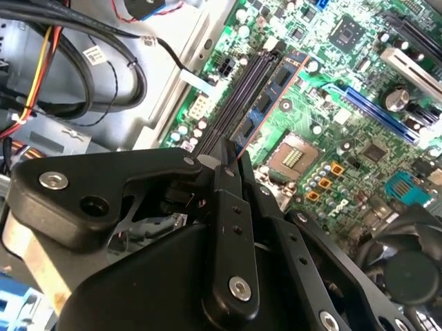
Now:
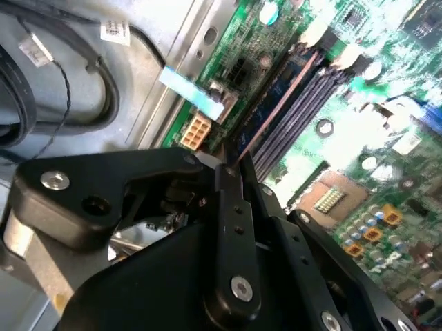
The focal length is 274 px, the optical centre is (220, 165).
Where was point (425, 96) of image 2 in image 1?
[350, 83]
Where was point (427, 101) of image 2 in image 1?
[352, 87]
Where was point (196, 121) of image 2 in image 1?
[199, 100]
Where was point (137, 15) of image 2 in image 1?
[161, 31]
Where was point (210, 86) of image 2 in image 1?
[208, 76]
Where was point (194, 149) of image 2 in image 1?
[198, 119]
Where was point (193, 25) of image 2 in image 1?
[197, 37]
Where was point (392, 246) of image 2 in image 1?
[341, 194]
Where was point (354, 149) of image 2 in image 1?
[307, 120]
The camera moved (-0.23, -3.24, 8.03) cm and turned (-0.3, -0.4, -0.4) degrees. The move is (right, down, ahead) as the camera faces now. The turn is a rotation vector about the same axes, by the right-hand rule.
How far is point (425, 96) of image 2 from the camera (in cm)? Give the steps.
Same point in image 1: (350, 83)
Lens distortion: small
Corrected for the turn = (350, 83) rotated by (0.3, 0.4, 0.4) degrees = (353, 82)
Shift in x = 353 - 425 = -72 px
Pixels from centre = 353 - 220 = 133 px
Depth = (focal length × move right - pixels from centre × move ahead) / shift = (274 × (-0.23) - 133 × 8.03) / (-72) = (-63.02 - 1067.99) / (-72) = -1131.01 / (-72) = 15.7 cm
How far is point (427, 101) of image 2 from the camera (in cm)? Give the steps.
Same point in image 1: (352, 87)
Lens distortion: small
Corrected for the turn = (352, 87) rotated by (0.3, 0.4, 0.4) degrees = (355, 86)
Shift in x = 355 - 427 = -72 px
Pixels from centre = 355 - 220 = 135 px
Depth = (focal length × move right - pixels from centre × move ahead) / shift = (274 × (-0.23) - 135 × 8.03) / (-72) = (-63.02 - 1084.05) / (-72) = -1147.07 / (-72) = 15.9 cm
